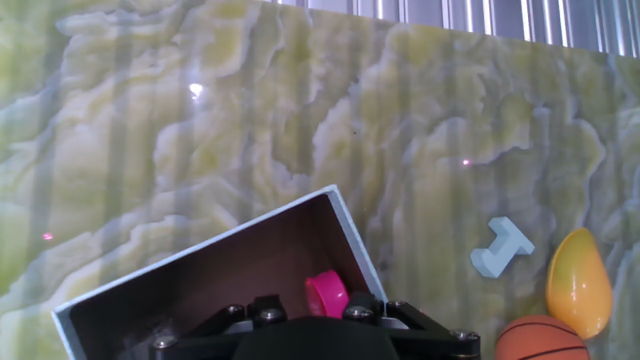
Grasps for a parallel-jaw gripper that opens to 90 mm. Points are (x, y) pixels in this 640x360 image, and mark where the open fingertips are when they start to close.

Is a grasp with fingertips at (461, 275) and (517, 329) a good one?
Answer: No

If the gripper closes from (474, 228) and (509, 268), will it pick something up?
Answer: Yes

